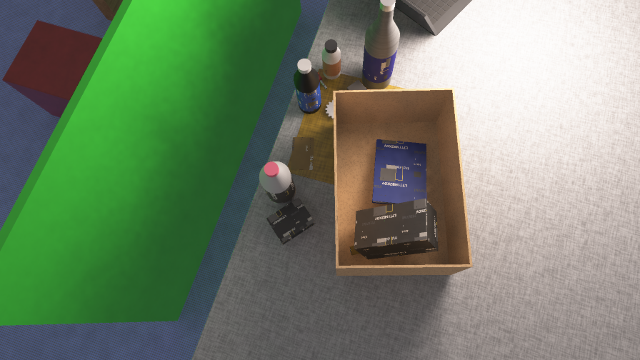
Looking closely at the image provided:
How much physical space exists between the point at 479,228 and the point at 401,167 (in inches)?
9.04

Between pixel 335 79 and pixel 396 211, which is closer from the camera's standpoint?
pixel 396 211

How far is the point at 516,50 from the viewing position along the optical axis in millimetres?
1178

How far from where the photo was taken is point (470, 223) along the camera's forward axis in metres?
1.051

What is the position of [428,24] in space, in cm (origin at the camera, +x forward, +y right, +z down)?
(107.5, 26.1, -37.2)

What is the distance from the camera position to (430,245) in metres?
0.908

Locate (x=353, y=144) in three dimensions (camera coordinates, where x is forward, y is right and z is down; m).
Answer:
(1.116, 0.082, -0.088)

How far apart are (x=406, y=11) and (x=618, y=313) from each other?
33.76 inches

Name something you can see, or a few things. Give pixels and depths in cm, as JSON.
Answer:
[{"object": "bottle", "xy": [331, 60], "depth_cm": 109.0}, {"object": "box", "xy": [291, 221], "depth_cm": 104.4}, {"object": "book", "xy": [399, 172], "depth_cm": 105.2}]

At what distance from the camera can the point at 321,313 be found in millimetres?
1007

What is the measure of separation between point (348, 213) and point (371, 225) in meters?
0.109

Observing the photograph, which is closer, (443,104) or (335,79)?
(443,104)

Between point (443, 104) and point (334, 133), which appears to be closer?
point (334, 133)

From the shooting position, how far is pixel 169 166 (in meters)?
1.408

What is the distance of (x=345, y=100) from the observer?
3.312ft

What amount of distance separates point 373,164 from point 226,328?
0.511m

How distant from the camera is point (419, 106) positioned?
3.419ft

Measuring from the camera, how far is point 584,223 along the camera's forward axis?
103.9 centimetres
